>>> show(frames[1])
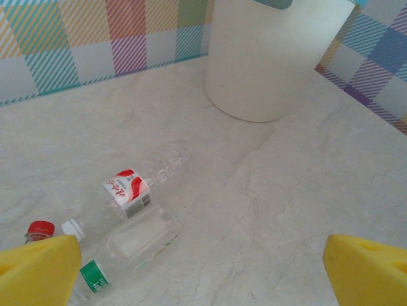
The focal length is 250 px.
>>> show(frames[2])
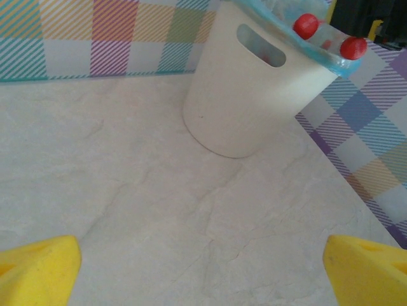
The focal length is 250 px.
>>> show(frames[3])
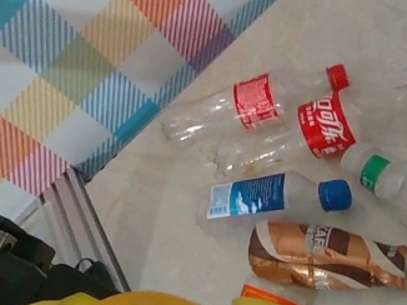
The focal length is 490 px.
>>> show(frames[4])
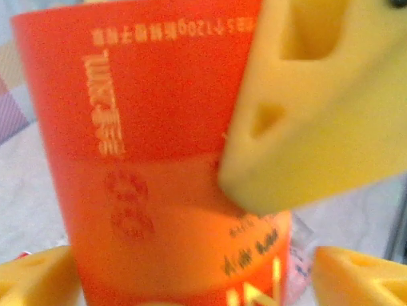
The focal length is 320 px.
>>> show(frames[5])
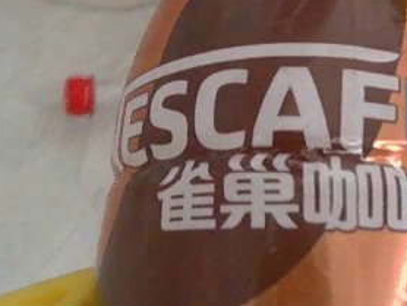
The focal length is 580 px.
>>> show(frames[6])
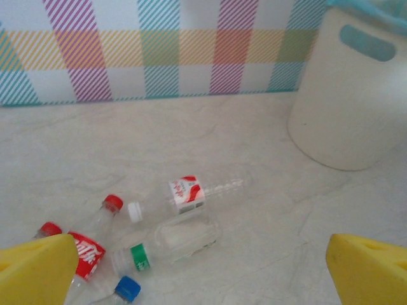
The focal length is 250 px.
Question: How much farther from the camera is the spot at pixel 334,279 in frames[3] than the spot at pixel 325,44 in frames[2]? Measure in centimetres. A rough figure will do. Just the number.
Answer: 11

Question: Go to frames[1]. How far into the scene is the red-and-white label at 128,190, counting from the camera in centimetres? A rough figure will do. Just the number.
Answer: 35

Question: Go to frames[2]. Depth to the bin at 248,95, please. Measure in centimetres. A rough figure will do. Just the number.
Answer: 43

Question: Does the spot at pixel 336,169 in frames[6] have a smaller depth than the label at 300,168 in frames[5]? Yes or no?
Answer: No.

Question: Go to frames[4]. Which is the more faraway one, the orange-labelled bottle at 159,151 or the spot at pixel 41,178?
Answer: spot at pixel 41,178

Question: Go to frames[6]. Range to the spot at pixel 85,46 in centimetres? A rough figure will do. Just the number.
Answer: 55

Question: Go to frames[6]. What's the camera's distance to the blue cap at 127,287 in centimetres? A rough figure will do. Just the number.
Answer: 33

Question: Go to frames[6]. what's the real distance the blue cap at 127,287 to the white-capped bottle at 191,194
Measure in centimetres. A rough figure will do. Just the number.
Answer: 16

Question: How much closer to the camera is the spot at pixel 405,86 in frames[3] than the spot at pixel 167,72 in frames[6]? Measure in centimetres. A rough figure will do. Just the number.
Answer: 12

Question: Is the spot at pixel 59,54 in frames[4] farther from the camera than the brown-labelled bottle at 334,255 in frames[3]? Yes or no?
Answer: No.

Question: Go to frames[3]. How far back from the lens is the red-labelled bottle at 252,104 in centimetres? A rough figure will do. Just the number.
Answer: 60

